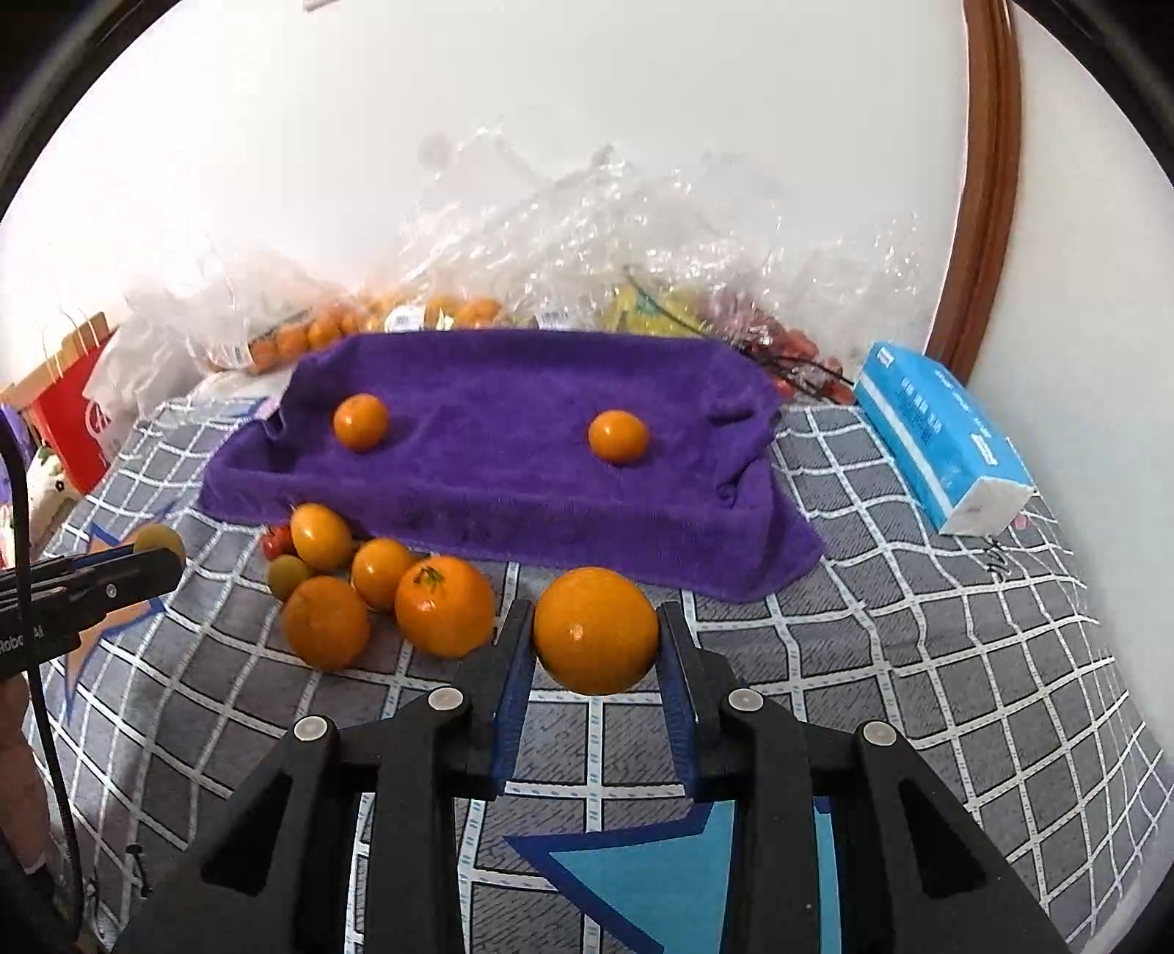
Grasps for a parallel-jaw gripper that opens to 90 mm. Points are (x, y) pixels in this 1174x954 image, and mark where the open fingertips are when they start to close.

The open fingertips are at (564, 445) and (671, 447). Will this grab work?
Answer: Yes

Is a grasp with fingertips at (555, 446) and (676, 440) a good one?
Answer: Yes

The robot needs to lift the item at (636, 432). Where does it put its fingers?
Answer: [[572, 432], [664, 467]]

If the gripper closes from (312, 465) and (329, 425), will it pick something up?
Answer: No

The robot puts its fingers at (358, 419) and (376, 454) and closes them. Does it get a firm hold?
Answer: Yes

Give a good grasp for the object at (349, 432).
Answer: [[316, 446], [416, 425]]

